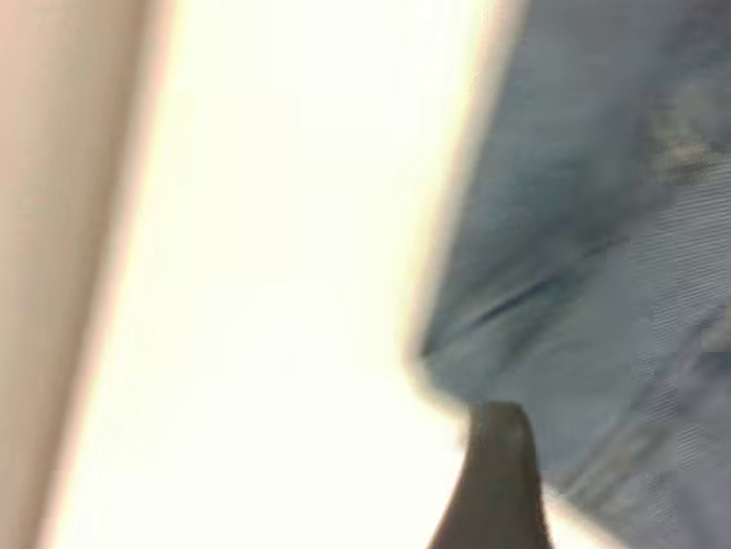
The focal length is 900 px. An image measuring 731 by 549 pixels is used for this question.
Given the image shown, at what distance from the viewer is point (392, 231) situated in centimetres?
29.2

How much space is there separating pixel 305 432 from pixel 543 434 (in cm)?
9.0

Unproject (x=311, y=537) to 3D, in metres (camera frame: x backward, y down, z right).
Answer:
(-0.329, 0.095, -0.019)

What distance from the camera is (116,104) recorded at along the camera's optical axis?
1.041ft

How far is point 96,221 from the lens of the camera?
33.0 centimetres

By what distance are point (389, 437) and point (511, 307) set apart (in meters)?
0.07

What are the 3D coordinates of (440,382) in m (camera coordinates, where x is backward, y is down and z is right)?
(-0.298, 0.036, 0.025)

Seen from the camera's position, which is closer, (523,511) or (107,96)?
(523,511)

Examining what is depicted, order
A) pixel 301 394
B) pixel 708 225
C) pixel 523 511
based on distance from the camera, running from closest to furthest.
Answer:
pixel 523 511 → pixel 708 225 → pixel 301 394

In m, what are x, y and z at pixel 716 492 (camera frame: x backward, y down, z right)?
(-0.249, 0.060, 0.097)

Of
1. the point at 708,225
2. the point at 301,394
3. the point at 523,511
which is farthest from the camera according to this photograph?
the point at 301,394

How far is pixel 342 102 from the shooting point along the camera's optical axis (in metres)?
0.29

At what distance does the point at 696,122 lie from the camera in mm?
232

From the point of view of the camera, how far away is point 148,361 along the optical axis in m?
0.33

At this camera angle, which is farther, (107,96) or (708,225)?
(107,96)

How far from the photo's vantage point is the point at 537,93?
25.6 cm

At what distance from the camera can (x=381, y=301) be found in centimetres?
29.9

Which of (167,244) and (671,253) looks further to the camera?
(167,244)

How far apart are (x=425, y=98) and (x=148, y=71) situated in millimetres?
97

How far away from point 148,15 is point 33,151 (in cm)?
6.8

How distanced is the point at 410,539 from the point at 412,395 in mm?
53

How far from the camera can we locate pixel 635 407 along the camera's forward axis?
0.26m

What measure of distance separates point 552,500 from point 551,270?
0.230 ft
